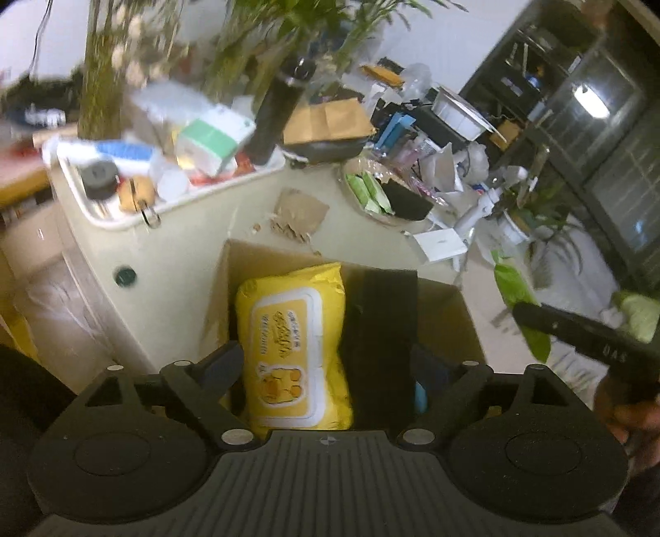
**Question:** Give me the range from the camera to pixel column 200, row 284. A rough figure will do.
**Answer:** About 0.38 metres.

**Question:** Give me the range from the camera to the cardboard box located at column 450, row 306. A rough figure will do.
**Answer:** About 0.34 metres.

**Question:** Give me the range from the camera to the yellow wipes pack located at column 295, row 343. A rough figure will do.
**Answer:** About 0.20 metres.

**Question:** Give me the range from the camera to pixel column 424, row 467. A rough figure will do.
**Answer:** About 0.05 metres.

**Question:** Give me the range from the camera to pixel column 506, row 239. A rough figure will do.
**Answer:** About 1.57 metres.

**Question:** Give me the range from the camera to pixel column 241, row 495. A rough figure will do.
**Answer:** About 0.04 metres.

